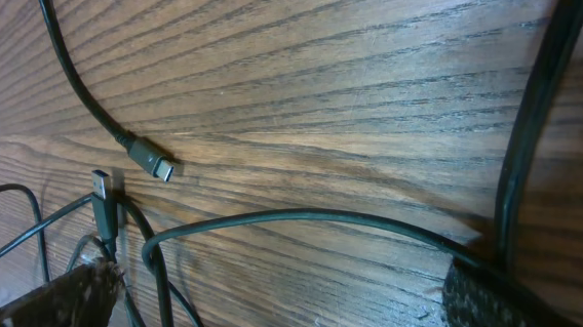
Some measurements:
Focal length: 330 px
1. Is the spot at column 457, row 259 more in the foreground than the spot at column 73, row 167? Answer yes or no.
Yes.
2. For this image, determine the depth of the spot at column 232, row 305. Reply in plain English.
Seen from the camera, the spot at column 232, row 305 lies at a depth of 15.4 cm.
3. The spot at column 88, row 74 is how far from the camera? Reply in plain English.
The camera is separated from the spot at column 88, row 74 by 17.4 cm.
